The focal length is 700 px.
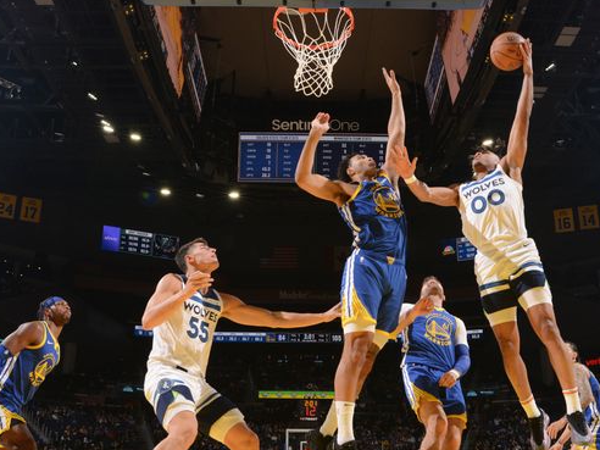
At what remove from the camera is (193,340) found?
5120mm

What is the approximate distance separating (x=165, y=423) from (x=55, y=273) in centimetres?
2501

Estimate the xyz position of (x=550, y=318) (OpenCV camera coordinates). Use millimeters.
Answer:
(1789, 671, 4958)

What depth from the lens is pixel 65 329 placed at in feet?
93.6

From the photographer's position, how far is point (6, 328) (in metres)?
27.7

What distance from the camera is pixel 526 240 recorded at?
525 cm

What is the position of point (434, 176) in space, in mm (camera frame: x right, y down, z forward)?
(3851, -1391, 19999)

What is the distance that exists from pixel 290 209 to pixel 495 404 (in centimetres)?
1124

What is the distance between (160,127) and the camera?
1872 cm

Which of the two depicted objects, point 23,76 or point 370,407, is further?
point 370,407

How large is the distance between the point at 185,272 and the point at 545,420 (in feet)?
10.2

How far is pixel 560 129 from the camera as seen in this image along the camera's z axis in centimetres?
1908

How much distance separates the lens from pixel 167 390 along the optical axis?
191 inches

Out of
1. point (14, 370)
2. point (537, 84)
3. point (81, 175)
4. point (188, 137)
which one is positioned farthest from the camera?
point (81, 175)

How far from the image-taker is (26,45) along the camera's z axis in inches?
601

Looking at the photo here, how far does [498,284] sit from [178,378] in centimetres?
245

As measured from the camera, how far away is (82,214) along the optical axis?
92.5ft

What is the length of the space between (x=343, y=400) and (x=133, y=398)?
84.8ft

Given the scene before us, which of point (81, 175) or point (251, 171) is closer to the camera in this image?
point (251, 171)

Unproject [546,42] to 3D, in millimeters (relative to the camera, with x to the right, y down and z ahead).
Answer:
(4950, -3664, 14026)

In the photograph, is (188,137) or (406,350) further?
(188,137)

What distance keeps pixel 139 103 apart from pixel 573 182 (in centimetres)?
1654

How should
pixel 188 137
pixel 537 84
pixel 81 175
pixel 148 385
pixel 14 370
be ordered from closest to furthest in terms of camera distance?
pixel 148 385 → pixel 14 370 → pixel 537 84 → pixel 188 137 → pixel 81 175
